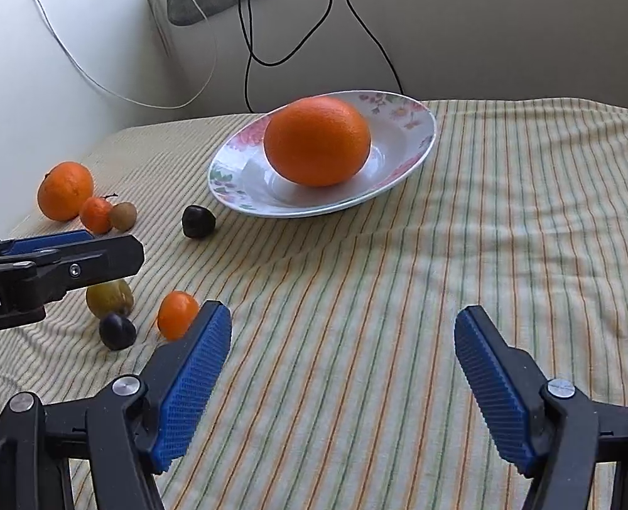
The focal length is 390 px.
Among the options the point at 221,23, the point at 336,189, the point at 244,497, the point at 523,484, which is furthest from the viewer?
the point at 221,23

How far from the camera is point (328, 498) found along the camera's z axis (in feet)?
0.441

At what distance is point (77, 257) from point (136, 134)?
455 mm

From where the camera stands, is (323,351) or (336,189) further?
(336,189)

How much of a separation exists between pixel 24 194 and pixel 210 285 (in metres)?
0.413

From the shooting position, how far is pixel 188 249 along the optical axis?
11.08 inches

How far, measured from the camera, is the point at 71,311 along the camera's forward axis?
0.849 ft

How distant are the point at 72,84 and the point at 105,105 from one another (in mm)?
75

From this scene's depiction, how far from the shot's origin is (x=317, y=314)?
0.675 ft

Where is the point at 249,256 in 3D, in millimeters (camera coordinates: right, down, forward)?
(-44, 1, 260)

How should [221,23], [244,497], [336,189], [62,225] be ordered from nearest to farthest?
[244,497] → [336,189] → [62,225] → [221,23]

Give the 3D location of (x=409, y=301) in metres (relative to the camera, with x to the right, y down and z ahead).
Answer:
(0.049, 0.025, 0.196)

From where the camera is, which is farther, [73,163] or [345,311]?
[73,163]

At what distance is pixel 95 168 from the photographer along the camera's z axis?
0.468 metres

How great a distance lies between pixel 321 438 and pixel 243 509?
1.89 inches

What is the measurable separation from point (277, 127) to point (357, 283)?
0.410ft

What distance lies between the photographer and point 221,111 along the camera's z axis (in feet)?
2.218

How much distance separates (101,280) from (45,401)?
0.427 ft

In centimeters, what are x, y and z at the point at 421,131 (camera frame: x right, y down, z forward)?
(7.8, -9.0, 26.6)

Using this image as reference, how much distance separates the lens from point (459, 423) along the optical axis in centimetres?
14.3

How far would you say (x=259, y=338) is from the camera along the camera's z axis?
8.00 inches

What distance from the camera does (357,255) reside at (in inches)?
9.20
